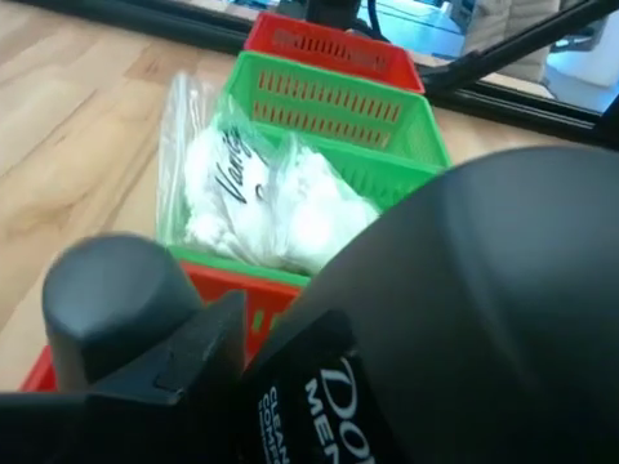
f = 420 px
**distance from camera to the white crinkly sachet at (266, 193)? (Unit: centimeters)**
19.9

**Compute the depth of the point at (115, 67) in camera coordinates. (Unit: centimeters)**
37.5

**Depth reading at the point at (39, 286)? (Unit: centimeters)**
19.6

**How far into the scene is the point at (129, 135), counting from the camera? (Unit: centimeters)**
30.4

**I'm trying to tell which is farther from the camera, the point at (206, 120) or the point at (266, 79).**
point at (266, 79)

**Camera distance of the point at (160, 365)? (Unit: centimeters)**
6.4

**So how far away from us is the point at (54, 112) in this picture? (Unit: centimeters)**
30.1

